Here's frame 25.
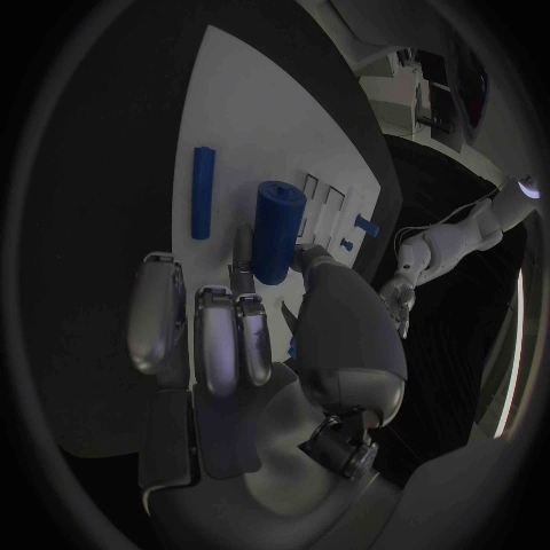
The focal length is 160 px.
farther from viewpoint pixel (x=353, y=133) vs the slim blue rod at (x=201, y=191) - pixel (x=353, y=133)
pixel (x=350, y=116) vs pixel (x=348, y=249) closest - pixel (x=350, y=116)
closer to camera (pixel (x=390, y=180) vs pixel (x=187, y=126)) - pixel (x=187, y=126)
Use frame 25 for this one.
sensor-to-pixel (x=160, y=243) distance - 10 centimetres
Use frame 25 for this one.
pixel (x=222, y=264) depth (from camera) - 14 centimetres
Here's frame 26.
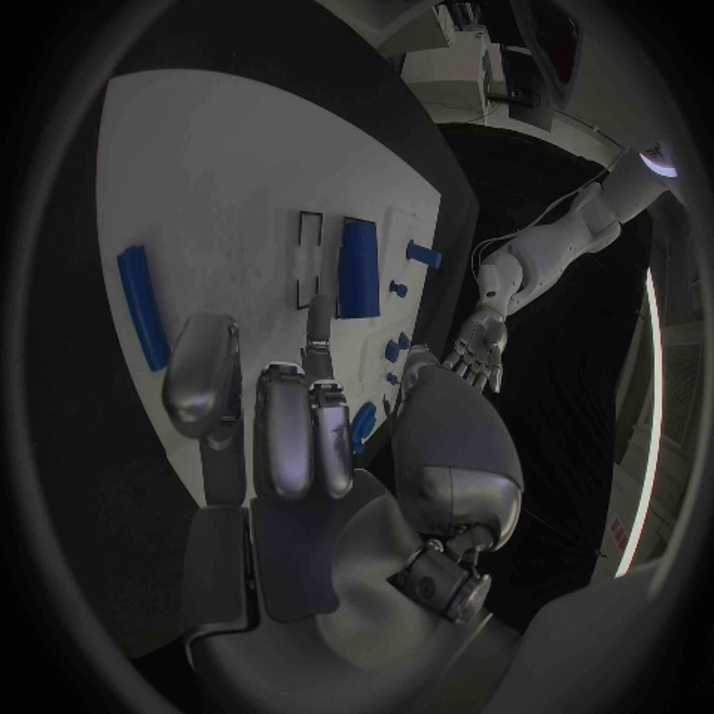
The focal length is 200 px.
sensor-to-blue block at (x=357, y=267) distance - 14 centimetres
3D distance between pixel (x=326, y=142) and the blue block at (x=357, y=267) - 8 centimetres
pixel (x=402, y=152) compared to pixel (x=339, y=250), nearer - pixel (x=339, y=250)
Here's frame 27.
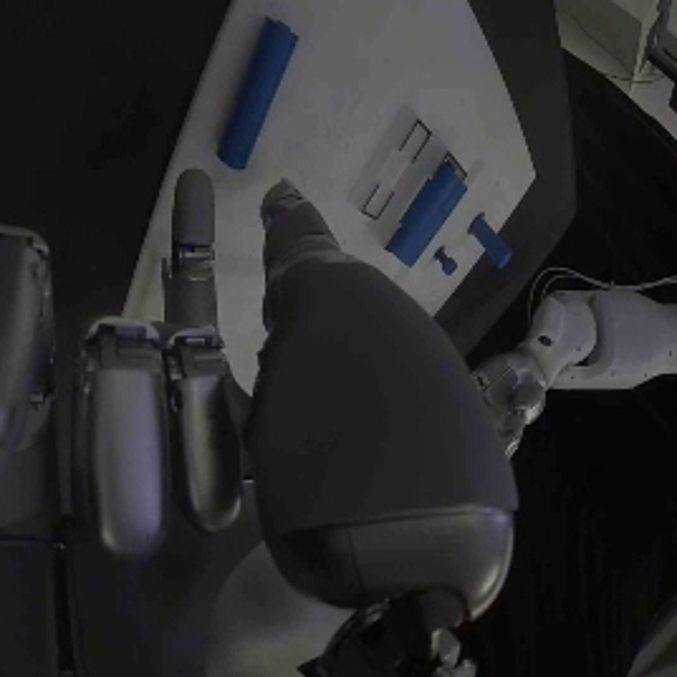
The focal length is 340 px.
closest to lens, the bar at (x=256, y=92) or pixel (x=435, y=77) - the bar at (x=256, y=92)
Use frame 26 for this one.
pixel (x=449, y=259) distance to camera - 42 centimetres
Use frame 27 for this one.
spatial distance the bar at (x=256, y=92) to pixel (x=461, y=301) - 44 centimetres
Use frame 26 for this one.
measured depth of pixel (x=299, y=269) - 13 centimetres
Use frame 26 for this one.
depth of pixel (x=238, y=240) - 10 centimetres
